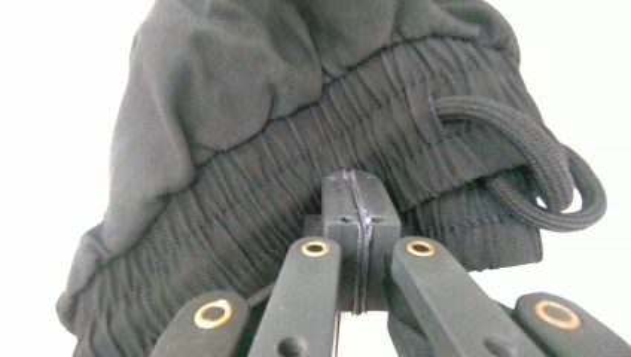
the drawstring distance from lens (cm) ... 8.7
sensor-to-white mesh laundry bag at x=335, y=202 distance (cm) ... not in view
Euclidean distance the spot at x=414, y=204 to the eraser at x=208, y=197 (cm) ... can't see any eraser
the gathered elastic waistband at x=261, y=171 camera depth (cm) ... 10.6
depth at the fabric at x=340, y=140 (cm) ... 10.2
